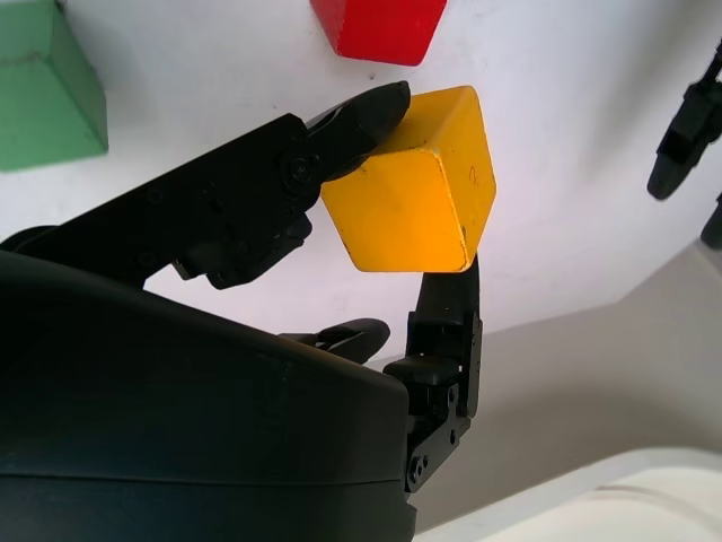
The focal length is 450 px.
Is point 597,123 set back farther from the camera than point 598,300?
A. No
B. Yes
A
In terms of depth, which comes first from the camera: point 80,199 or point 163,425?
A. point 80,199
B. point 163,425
B
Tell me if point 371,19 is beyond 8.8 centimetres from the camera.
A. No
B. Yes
B
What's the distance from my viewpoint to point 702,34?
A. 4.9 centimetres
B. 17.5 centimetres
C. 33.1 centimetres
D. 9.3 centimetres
C
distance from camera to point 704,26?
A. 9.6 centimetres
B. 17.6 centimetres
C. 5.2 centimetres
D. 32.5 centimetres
D
